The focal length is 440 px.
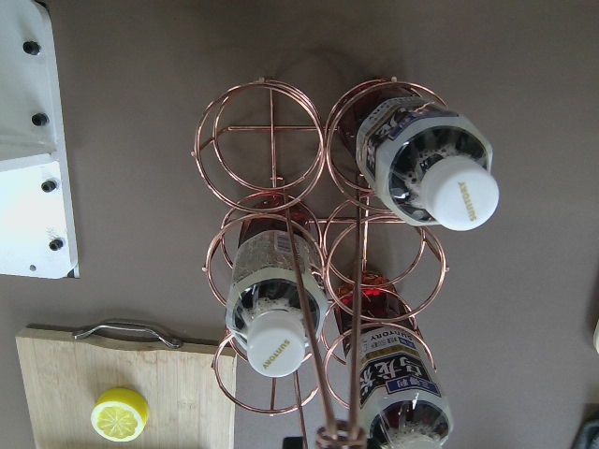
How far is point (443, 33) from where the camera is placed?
14.20 inches

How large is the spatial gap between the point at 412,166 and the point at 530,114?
8.13 inches

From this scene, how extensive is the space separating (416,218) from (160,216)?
26.7 cm

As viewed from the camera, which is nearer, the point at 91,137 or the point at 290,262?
the point at 290,262

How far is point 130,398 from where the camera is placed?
0.476 metres

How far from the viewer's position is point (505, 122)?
38.4cm

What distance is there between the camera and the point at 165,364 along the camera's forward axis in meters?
0.472

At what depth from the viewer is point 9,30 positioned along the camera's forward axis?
0.357 metres

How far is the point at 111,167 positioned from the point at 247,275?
0.204 m

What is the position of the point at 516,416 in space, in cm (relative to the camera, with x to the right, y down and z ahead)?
(24.9, 21.9, 50.1)

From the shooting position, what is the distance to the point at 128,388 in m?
0.485

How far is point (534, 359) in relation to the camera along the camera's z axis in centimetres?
47.2

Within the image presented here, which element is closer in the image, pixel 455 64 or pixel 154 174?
pixel 455 64

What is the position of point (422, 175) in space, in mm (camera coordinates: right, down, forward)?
(67, -28, 237)

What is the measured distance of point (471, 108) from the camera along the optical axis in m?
0.381

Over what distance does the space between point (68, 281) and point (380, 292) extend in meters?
0.323

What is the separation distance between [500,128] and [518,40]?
0.238ft

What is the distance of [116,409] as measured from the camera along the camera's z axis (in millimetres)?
470

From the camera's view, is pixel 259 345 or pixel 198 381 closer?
pixel 259 345

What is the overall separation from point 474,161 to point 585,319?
32.9 centimetres

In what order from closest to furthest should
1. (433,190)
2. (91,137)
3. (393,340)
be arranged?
(433,190) < (393,340) < (91,137)

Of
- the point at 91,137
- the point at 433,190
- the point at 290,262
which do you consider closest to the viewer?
the point at 433,190

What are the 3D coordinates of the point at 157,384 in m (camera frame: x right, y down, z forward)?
(-0.158, 0.175, 0.483)
